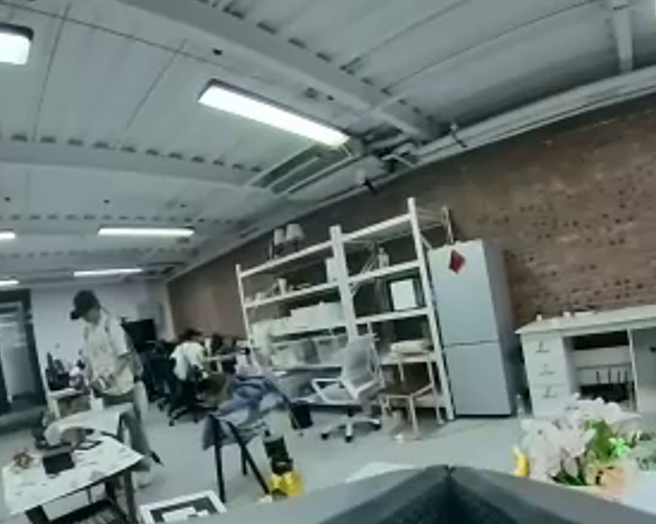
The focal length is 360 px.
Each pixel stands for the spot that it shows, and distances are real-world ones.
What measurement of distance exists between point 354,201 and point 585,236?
2.848m

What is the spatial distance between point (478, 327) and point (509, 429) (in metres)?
0.898

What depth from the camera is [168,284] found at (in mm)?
8117

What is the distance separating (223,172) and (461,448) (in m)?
3.844

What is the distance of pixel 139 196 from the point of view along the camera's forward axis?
15.755ft

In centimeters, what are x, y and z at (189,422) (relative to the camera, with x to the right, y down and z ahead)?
(-215.4, 230.1, 523.0)

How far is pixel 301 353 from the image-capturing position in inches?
176.13

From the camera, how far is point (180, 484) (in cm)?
304.5

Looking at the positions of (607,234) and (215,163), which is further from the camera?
(215,163)

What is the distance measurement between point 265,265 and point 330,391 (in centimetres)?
209.4

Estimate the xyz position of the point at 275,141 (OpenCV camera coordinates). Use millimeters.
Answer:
(-577, -1251, 3876)

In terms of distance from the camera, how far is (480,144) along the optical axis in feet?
10.748

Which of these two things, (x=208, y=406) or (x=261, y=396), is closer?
(x=261, y=396)

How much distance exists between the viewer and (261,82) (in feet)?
9.248

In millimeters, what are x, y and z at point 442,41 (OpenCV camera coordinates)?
(742, -1660, 2393)

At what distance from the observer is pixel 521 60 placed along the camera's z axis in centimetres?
252.5

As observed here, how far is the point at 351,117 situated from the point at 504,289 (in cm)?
220.4

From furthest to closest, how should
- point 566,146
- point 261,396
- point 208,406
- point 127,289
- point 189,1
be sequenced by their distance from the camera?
point 127,289 > point 208,406 > point 566,146 > point 261,396 > point 189,1

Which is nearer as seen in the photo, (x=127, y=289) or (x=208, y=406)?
(x=208, y=406)

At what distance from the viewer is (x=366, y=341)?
352.0 centimetres

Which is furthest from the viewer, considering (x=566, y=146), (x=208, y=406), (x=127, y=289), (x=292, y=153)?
(x=127, y=289)

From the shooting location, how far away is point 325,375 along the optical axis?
4.208 metres

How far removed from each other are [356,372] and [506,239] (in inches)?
77.27
